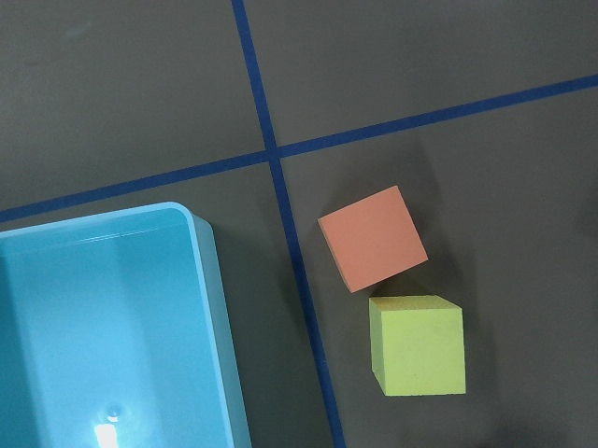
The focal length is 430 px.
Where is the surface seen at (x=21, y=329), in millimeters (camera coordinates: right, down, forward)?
(-245, 92, 382)

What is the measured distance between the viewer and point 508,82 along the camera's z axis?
0.379 meters

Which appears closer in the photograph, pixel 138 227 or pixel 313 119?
pixel 138 227

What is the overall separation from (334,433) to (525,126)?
32.0 cm

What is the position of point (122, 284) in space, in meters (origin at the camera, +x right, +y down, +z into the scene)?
(-0.155, 0.051, 0.381)

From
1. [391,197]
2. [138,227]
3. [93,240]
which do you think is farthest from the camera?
[93,240]

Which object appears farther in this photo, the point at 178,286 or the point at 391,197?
the point at 178,286

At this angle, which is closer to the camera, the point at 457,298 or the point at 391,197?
the point at 391,197

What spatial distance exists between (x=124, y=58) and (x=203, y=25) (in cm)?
7.5

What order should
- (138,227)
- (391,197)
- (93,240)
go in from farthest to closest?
(93,240), (138,227), (391,197)

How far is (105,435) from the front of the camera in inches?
15.10

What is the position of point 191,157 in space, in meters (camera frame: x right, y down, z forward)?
(-0.095, -0.060, 0.381)

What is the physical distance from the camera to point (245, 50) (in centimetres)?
38.0

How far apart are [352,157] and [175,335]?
221 mm

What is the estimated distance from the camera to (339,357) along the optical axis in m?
0.384

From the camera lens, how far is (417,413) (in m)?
0.385

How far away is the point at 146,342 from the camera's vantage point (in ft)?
1.254

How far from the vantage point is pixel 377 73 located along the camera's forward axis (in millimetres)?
380

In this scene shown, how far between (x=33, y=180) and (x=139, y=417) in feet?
0.754

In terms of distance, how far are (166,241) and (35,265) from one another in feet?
0.389

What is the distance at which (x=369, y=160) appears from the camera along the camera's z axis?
0.381 metres

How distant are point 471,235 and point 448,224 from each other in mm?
22

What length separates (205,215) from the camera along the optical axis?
0.382 m
